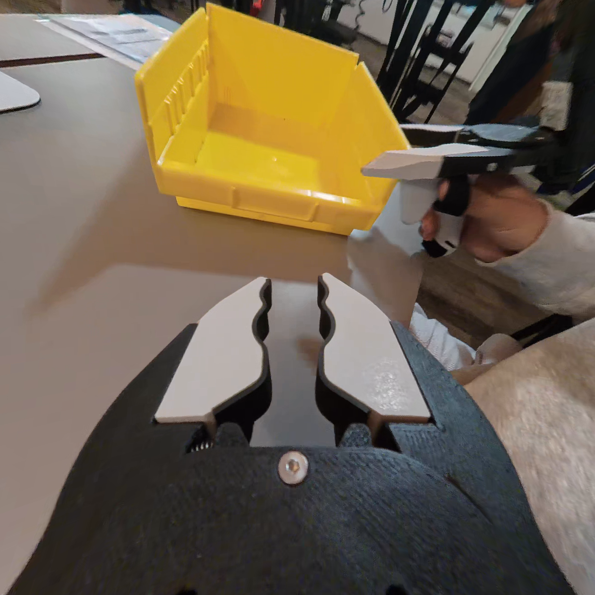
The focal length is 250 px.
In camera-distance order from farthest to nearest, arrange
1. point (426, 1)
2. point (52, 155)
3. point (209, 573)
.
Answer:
point (426, 1), point (52, 155), point (209, 573)

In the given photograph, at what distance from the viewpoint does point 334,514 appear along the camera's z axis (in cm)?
4.4

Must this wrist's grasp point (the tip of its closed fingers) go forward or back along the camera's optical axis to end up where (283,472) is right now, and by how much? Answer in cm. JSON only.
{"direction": "back", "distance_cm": 9.3}

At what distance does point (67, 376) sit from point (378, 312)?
0.183 metres

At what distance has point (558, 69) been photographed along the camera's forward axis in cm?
17.7

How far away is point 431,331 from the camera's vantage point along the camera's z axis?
13.47 inches

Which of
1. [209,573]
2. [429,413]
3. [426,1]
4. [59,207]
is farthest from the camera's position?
[426,1]

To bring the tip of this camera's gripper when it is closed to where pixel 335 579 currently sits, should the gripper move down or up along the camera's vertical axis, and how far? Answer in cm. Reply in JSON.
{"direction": "down", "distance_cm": 5.2}

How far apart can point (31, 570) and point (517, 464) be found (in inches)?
9.61

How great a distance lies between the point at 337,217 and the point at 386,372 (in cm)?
20.0

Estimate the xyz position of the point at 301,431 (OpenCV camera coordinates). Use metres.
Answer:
(0.003, 0.088, 0.164)

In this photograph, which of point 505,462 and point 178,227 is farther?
point 178,227

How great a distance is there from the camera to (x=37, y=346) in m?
0.155

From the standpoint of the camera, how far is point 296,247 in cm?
26.1

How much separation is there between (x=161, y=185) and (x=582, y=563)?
0.365 m

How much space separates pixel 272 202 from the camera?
0.752ft

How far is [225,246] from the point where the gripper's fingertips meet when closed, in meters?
0.123

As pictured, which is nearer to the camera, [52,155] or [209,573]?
[209,573]

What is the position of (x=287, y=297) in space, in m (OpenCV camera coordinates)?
(-0.009, 0.000, 0.222)

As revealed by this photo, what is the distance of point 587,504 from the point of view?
0.145 m

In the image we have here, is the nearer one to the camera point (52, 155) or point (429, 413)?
point (429, 413)

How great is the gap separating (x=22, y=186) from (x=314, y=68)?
388 mm

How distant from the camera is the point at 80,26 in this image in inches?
17.37

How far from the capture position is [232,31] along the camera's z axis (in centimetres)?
32.8

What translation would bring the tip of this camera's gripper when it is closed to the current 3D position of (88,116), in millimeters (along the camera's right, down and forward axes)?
(-252, -210, 158)

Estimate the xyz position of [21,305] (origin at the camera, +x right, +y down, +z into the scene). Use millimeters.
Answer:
(-184, 5, 166)

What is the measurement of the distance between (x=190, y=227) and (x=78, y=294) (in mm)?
105
